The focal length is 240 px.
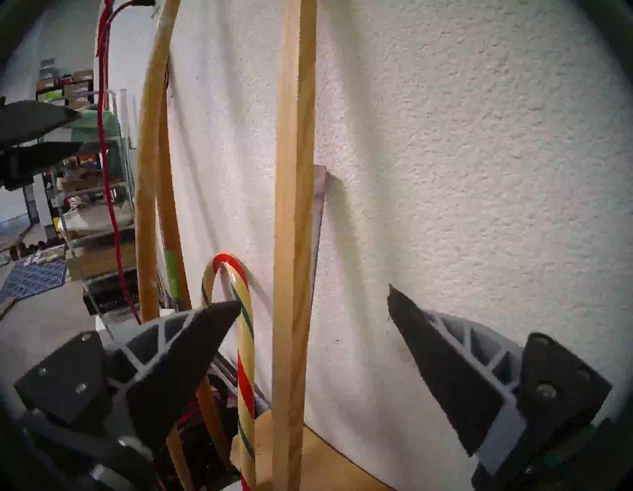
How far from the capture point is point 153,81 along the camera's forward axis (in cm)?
24.5

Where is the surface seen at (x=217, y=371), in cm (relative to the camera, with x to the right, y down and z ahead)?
(-25.0, 34.5, 59.5)

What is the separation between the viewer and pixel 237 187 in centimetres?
33.9

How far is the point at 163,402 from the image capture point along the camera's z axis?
62 mm

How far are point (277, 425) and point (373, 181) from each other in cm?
21.5

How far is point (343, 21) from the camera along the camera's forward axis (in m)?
0.166

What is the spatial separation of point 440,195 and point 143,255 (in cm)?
32.2

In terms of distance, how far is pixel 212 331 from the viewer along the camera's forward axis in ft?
0.298

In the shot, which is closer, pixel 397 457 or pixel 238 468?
pixel 397 457

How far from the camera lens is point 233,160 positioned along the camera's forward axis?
0.328m

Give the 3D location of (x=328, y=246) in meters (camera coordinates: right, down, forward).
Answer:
(0.016, 0.006, 0.246)

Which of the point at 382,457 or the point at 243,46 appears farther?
the point at 382,457

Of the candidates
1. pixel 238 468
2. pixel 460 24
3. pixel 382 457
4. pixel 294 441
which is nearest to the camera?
pixel 460 24

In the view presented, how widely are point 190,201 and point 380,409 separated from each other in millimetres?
494

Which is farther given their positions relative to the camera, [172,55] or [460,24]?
[172,55]

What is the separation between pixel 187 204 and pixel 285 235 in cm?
43.3

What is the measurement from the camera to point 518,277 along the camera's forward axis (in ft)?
0.446

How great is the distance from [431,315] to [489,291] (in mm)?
102

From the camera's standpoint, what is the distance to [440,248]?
0.168 meters

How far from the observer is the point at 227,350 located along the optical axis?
574 millimetres

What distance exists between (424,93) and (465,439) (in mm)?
182

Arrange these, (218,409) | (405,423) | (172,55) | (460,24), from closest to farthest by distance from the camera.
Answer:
(460,24) < (405,423) < (172,55) < (218,409)

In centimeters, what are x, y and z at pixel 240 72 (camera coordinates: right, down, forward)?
(-8.7, -20.2, 26.7)
